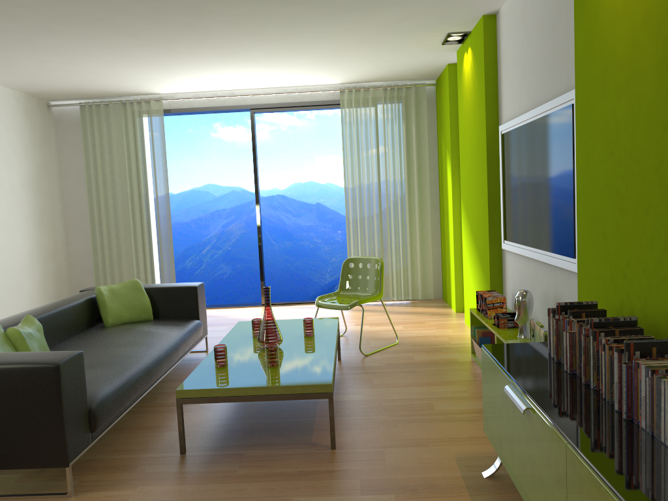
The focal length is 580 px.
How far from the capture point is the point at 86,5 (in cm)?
381

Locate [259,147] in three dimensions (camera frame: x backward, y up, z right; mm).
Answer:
(-13130, 2347, -1695)

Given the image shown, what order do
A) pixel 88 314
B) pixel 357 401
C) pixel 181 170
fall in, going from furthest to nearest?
pixel 181 170
pixel 88 314
pixel 357 401

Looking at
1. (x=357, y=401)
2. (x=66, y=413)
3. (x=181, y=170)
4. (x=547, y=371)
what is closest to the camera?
(x=547, y=371)

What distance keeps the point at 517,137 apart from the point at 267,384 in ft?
7.70

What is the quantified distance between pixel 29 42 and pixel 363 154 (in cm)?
364

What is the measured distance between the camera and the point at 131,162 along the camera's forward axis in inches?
274

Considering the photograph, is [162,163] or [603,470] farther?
[162,163]

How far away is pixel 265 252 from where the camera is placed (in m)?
13.3

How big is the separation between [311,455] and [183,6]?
301cm

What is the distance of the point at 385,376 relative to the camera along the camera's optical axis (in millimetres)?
4149

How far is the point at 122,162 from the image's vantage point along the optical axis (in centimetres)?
698

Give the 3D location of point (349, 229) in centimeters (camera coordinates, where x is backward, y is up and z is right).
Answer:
(-701, 25, 19)

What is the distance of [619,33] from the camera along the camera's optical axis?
2.26 meters

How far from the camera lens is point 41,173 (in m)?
6.72

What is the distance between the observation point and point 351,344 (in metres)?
5.13

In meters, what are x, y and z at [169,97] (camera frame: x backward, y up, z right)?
(-7.03, 1.86, -2.00)

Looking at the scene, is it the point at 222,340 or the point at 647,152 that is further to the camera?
the point at 222,340

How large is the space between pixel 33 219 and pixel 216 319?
2344 millimetres

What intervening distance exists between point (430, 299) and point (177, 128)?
7.92m

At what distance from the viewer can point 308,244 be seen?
13.4m

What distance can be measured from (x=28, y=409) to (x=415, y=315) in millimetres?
4298
